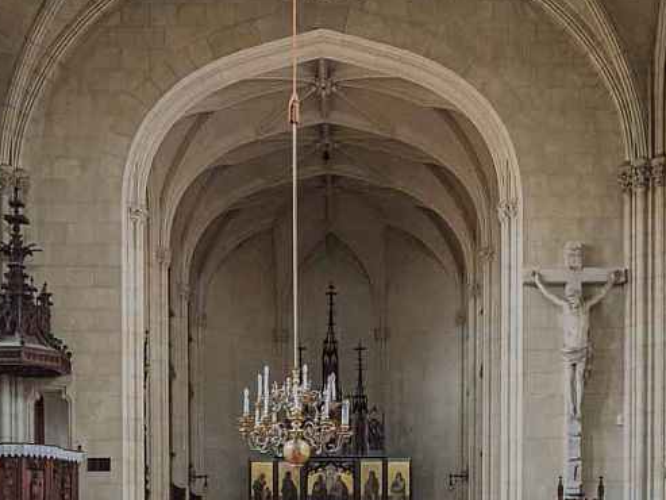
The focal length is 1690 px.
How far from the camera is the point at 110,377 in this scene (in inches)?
1122

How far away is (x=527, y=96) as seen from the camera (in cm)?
2855

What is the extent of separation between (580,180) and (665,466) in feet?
17.4

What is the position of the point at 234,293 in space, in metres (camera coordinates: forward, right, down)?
(45.17, -2.63, 1.17)

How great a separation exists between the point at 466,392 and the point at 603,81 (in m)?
15.0

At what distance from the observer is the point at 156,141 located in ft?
96.2

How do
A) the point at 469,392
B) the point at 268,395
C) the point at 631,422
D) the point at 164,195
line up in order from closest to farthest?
the point at 268,395 → the point at 631,422 → the point at 164,195 → the point at 469,392

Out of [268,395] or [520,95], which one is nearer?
[268,395]

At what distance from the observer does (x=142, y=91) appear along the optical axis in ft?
94.6

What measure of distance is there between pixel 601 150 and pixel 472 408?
43.7 ft

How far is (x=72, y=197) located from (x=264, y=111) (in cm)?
569

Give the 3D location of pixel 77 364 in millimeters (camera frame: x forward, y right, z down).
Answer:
(28458, -4278, 1914)

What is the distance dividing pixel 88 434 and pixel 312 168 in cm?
1237

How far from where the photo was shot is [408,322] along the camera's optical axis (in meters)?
45.8

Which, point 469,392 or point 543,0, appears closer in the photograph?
point 543,0

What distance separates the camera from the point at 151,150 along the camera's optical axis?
29361 mm

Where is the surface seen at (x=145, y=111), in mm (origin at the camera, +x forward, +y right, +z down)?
(28812, -3193, -2358)

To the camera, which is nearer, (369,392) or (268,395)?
(268,395)

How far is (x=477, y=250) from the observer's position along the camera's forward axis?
38217 mm

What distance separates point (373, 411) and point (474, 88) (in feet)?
57.6

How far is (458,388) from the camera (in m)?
43.7

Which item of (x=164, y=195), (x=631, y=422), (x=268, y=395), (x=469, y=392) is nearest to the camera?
(x=268, y=395)

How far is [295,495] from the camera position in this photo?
4085 cm
